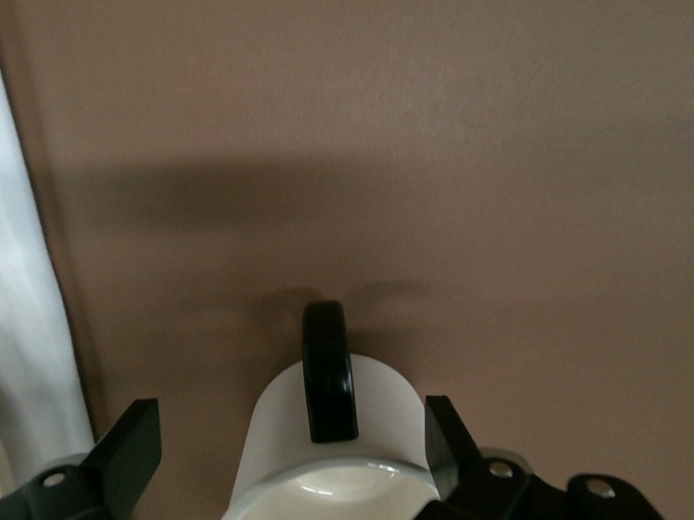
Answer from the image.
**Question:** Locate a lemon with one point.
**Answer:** not in the image

